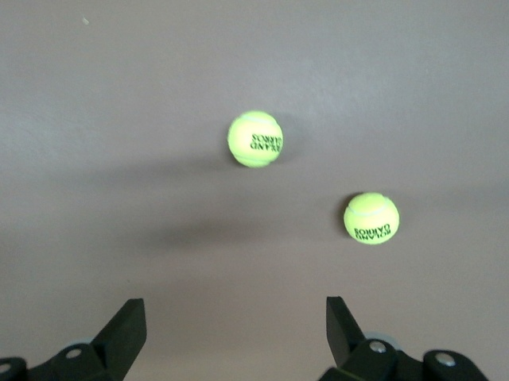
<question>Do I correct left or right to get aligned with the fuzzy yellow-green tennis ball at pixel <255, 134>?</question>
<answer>Right!</answer>
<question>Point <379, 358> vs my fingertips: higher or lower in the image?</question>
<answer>In the image, point <379, 358> appears lower than the fingertips.</answer>
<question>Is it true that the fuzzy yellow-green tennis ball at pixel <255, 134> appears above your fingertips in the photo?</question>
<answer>Yes.</answer>
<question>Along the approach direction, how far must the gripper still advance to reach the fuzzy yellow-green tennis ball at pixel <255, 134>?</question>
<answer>Roughly 7.9in.</answer>
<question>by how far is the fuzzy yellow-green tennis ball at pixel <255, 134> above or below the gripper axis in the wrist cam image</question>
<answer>4.0in up in the wrist view.</answer>
